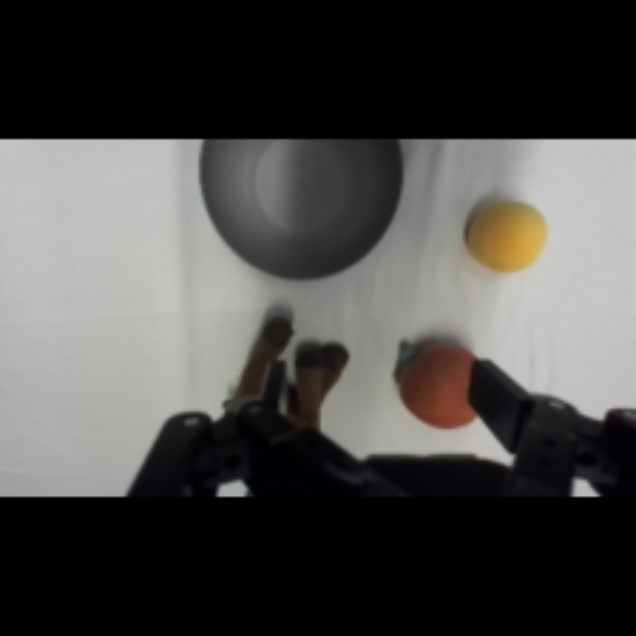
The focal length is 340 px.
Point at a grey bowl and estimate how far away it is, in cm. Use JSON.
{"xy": [293, 208], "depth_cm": 35.6}
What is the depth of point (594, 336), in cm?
41.2
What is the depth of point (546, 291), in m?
0.394
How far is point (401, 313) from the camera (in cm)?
39.8
